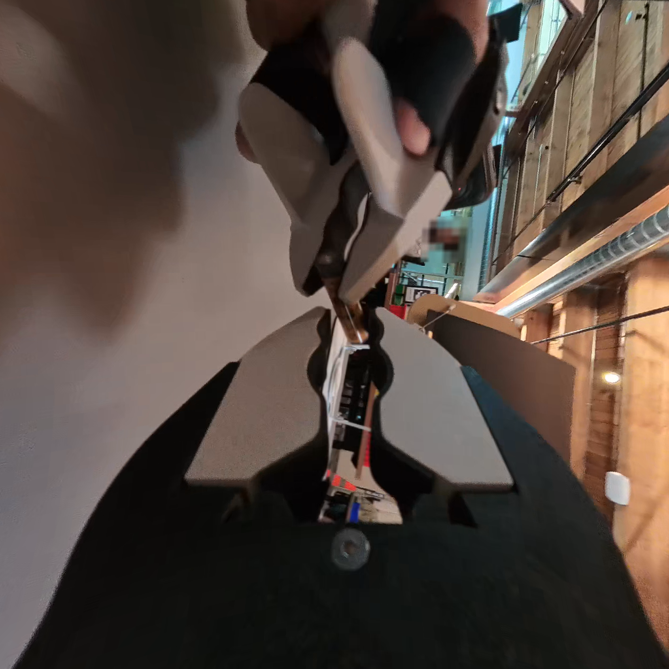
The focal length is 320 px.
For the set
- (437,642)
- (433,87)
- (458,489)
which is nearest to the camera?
(437,642)

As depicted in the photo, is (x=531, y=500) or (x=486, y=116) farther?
(x=486, y=116)

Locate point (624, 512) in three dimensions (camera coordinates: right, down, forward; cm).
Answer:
(260.9, 159.1, 273.3)

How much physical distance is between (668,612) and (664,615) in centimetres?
3.8

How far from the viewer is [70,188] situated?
0.095m

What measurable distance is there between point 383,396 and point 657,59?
5709 millimetres

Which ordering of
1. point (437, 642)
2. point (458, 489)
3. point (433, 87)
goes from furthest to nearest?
point (433, 87) → point (458, 489) → point (437, 642)

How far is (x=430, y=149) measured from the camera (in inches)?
4.23

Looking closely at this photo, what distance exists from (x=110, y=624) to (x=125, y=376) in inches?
3.84

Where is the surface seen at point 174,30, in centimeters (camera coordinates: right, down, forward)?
(-5.8, -11.3, 11.9)

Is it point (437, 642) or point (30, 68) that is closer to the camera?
point (437, 642)

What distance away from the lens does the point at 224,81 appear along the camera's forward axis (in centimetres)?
15.2

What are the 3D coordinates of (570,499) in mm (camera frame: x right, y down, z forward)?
(46, 32, 60)

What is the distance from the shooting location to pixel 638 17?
397.0 cm

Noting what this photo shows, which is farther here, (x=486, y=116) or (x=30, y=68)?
(x=486, y=116)

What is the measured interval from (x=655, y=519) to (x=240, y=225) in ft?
13.568

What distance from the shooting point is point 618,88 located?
4.214m

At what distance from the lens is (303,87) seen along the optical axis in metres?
0.118

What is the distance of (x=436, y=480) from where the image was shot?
0.065 m

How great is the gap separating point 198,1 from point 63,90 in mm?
80

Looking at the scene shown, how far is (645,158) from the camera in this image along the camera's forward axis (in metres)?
2.311

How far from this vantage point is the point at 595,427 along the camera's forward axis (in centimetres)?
370.1

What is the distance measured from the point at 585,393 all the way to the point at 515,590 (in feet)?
16.523
